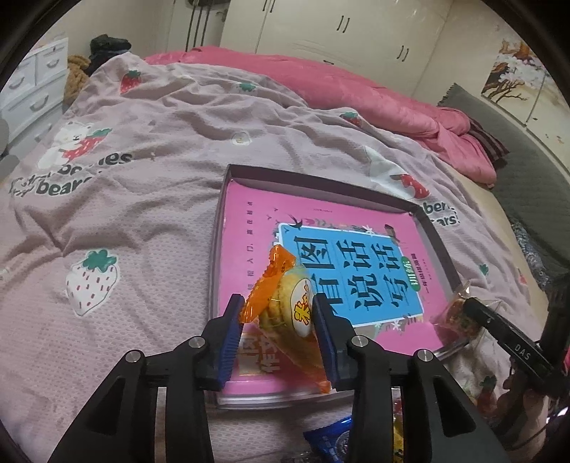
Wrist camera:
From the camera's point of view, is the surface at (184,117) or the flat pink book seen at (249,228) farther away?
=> surface at (184,117)
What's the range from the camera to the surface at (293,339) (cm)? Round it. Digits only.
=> 11
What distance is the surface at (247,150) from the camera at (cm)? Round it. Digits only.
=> 30
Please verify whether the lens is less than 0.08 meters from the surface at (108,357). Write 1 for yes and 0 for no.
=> 0
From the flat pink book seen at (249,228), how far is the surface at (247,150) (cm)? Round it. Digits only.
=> 15
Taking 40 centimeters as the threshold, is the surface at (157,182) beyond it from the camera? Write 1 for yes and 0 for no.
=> 0
